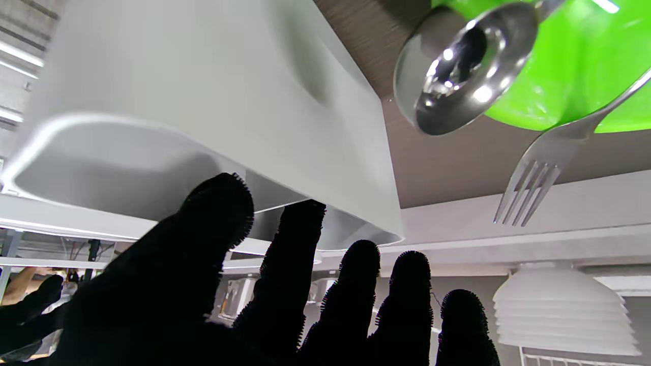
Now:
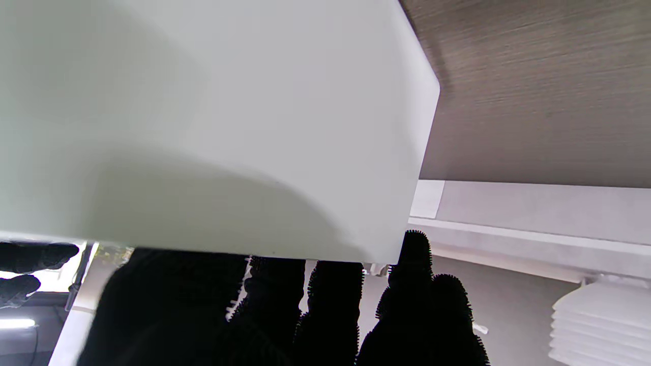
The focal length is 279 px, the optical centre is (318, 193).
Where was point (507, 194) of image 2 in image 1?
[441, 213]
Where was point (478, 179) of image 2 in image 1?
[416, 204]
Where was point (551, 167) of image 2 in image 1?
[460, 187]
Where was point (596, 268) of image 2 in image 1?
[516, 259]
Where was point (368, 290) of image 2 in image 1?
hidden
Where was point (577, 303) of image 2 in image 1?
[509, 292]
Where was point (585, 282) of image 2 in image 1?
[511, 273]
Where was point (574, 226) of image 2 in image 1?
[493, 229]
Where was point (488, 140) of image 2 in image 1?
[404, 179]
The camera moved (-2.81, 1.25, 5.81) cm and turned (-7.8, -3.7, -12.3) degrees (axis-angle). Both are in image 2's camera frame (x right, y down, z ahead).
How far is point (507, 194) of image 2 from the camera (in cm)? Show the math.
Match in image 1: (441, 213)
Lens distortion: small
Corrected for the turn = (441, 213) rotated by (7.8, 3.7, 12.3) degrees = (459, 204)
Parallax in x = 459 - 507 = -48 px
Pixels from centre = 459 - 318 = 141 px
Depth = (focal length × move right - pixels from centre × move ahead) / parallax = (279 × (-2.81) - 141 × 5.81) / (-48) = (-783.99 - 819.21) / (-48) = -1603.2 / (-48) = 33.4 cm
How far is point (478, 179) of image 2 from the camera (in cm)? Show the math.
Match in image 1: (416, 204)
Lens distortion: small
Corrected for the turn = (416, 204) rotated by (7.8, 3.7, 12.3) degrees = (436, 189)
Parallax in x = 436 - 478 = -42 px
Pixels from centre = 436 - 318 = 118 px
Depth = (focal length × move right - pixels from centre × move ahead) / parallax = (279 × (-2.81) - 118 × 5.81) / (-42) = (-783.99 - 685.58) / (-42) = -1469.57 / (-42) = 35.0 cm
